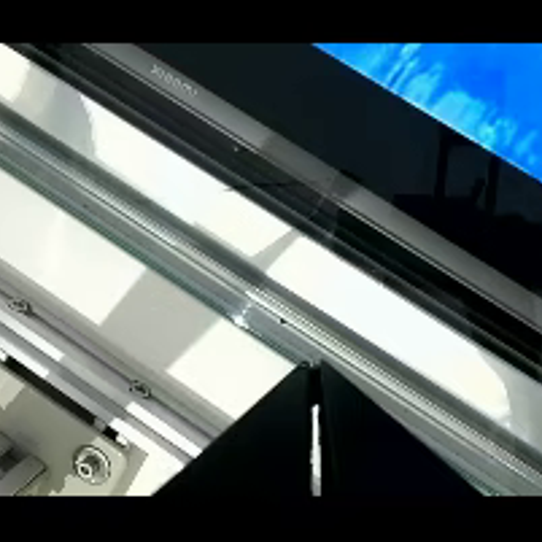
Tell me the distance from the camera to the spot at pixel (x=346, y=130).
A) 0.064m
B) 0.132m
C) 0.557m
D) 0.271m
D) 0.271m
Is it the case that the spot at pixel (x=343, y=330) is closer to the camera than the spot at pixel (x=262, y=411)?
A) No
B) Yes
A) No
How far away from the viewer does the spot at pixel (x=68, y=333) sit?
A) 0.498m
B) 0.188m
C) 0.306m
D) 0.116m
C) 0.306m
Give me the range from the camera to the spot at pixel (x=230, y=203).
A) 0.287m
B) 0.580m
A) 0.287m
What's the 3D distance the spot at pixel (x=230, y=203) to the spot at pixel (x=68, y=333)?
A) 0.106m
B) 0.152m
A) 0.106m
